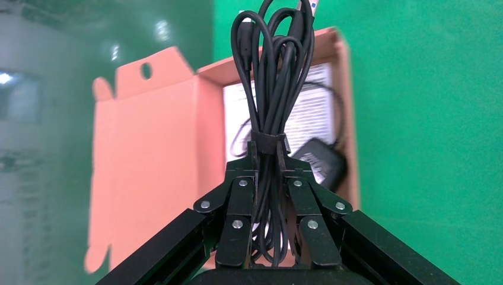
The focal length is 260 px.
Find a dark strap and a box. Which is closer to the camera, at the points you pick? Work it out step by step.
Dark strap: at (266, 141), depth ≈ 15.3 cm
Box: at (159, 139), depth ≈ 36.8 cm
Depths: 15.3 < 36.8
Closer: dark strap
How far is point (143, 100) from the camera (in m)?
0.397
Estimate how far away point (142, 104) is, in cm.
39.8
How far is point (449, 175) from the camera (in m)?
0.214
